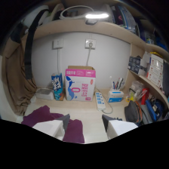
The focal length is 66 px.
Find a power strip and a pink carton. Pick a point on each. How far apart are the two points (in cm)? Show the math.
Power strip: pixel (100, 101), depth ~ 52.7 cm
Pink carton: pixel (80, 84), depth ~ 49.0 cm
Difference in the image plane ~ 22.0 cm
Depth difference = 52.7 - 49.0 = 3.7 cm
Total distance = sqrt(difference in the image plane**2 + depth difference**2) = sqrt(22.0**2 + 3.7**2) = 22.3 cm
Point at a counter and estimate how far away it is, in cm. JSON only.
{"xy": [90, 109], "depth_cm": 48.3}
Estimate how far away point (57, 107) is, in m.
0.473
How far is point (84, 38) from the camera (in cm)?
48.8
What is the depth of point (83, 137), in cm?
27.0
